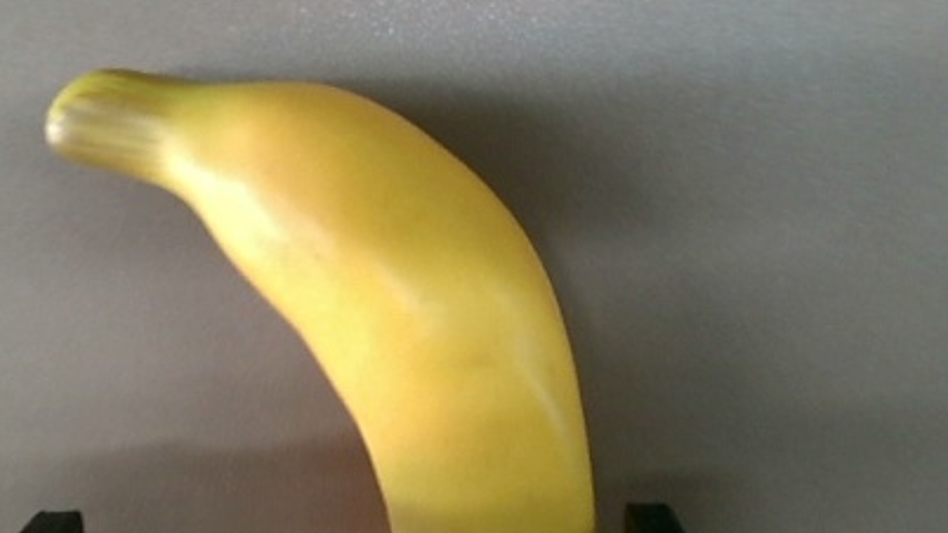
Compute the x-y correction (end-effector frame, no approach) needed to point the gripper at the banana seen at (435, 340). Move 1.3 centimeters to the right and 4.2 centimeters up to align with the banana seen at (435, 340).
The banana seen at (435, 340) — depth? It's about 13.3 centimeters away.
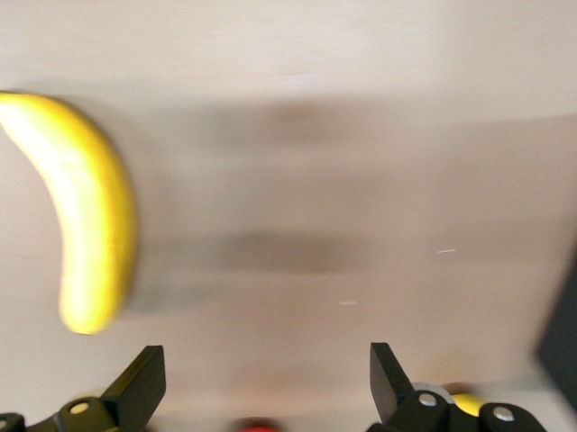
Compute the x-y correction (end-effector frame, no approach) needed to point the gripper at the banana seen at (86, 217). Move 12.7 centimeters to the left and 5.8 centimeters up to align with the banana seen at (86, 217).
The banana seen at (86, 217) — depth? It's about 23.2 centimeters away.
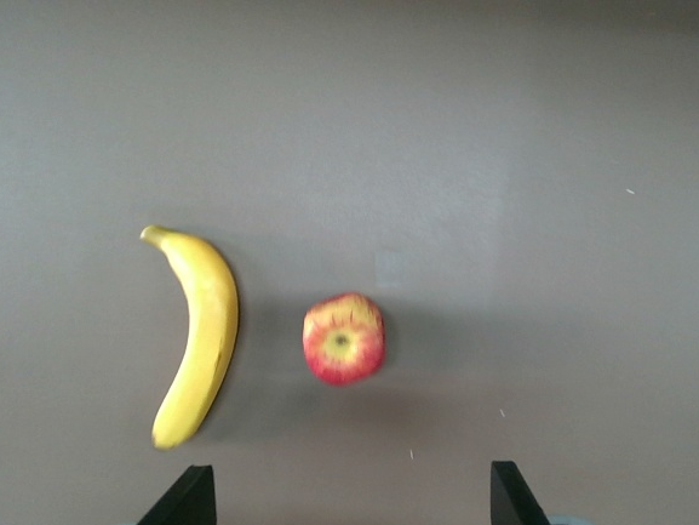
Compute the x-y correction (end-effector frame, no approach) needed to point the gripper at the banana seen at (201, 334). Move 13.9 centimeters to the left and 1.3 centimeters up to align with the banana seen at (201, 334).
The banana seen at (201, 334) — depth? It's about 38.0 centimeters away.
